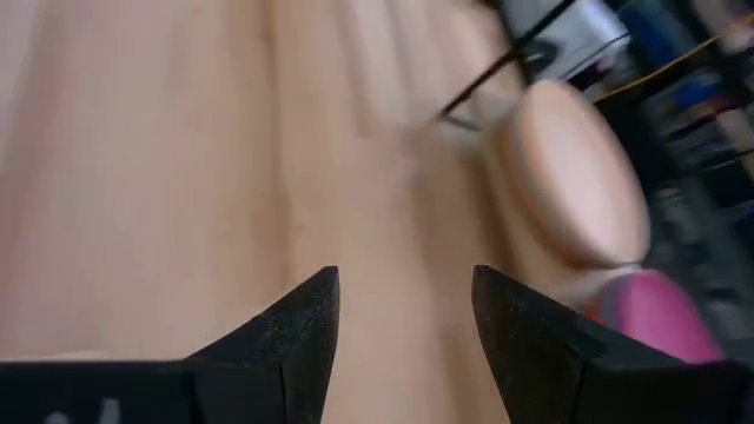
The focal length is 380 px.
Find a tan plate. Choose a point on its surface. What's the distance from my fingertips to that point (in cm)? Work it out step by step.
Where the fingertips would meet: at (412, 278), depth ~ 10.9 cm
Tan plate: at (577, 189), depth ~ 31.4 cm
Ahead = object depth - fingertip depth = 31.4 - 10.9 = 20.5 cm
Right of the fingertips ~ 15.6 cm
Down from the fingertips ~ -3.9 cm
Distance = sqrt(ahead**2 + right**2 + down**2) = sqrt(20.5**2 + 15.6**2 + (-3.9)**2) = 26.1 cm
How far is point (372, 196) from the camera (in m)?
0.297
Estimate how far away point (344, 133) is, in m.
0.308
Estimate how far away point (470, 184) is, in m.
0.379
